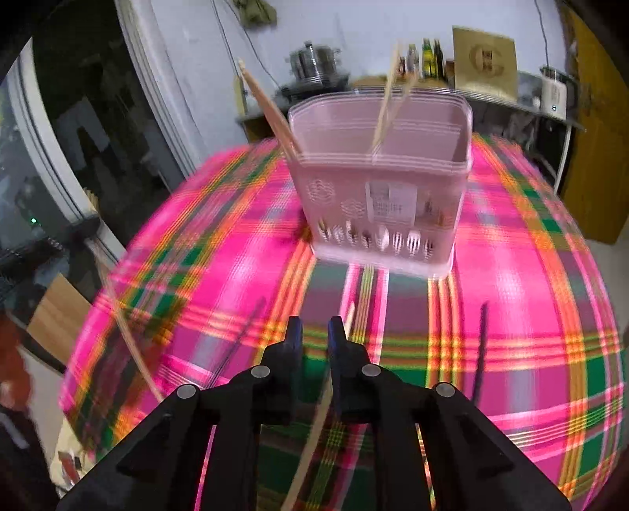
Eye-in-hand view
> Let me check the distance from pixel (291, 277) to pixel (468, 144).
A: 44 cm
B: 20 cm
B
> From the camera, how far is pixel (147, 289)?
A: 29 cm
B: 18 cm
A
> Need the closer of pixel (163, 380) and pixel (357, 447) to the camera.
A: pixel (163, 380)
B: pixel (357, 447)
B
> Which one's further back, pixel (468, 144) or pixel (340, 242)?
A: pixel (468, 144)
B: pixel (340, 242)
B
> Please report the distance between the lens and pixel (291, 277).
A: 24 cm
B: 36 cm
A
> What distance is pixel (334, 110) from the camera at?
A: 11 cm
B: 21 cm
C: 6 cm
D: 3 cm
B
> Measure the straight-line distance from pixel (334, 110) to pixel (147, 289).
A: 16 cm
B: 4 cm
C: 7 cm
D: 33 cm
D
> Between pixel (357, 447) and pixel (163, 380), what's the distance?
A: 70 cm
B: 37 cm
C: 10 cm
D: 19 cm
D
